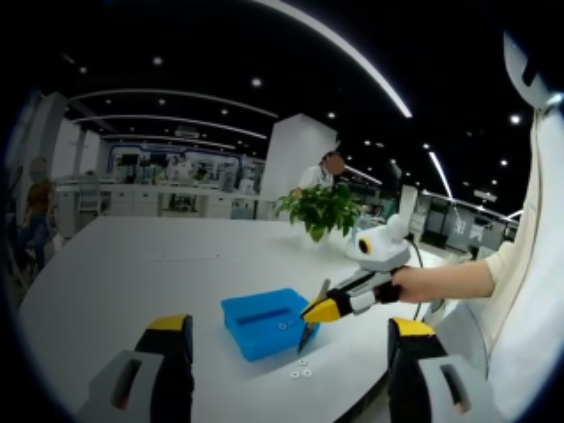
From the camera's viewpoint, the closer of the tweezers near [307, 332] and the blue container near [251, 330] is the tweezers.
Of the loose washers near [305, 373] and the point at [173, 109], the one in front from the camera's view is the loose washers near [305, 373].
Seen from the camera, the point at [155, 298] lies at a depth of 310 millimeters.
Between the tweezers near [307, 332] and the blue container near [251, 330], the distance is 135 millimeters.
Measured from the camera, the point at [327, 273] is 647 millimeters away.
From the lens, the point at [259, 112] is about 3614 millimeters away.
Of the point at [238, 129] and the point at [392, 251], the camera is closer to the point at [392, 251].
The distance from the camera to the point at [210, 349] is 241 millimeters.
